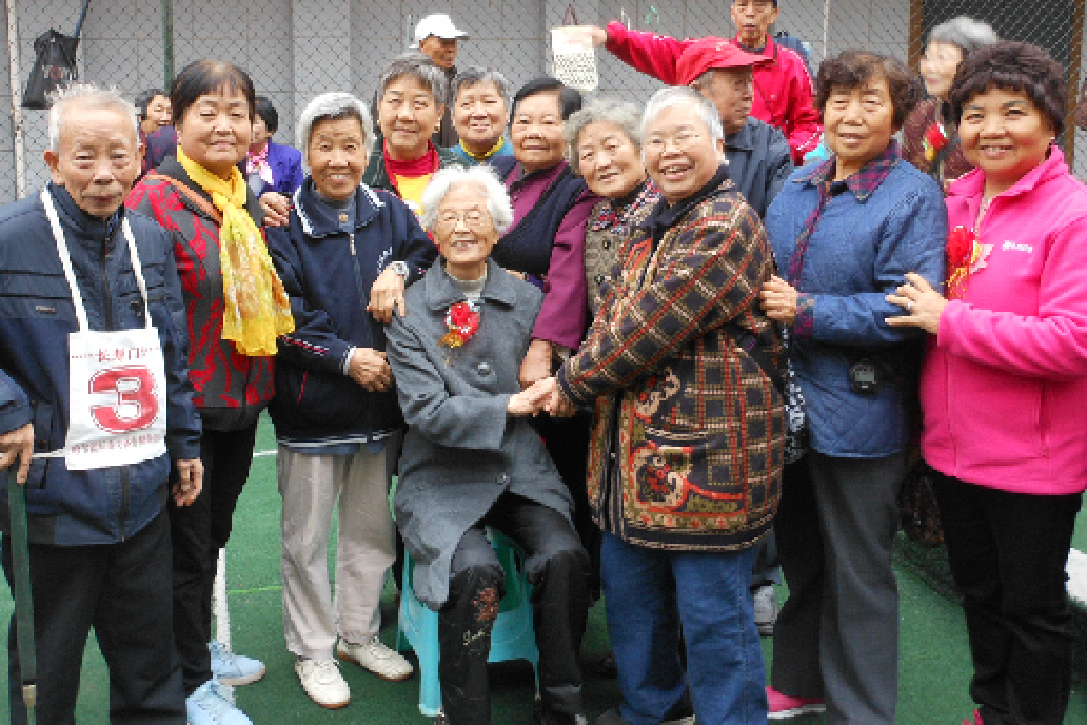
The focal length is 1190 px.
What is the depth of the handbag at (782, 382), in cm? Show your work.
Opposite edges: (733, 325), (790, 465)
True size ≈ 34.8 cm
Size in the image = √((790 - 733)² + (465 - 325)²) = 151 px
Depth = focal length × true size / size in the image = 1190 × 34.8 / 151 = 274.3 cm
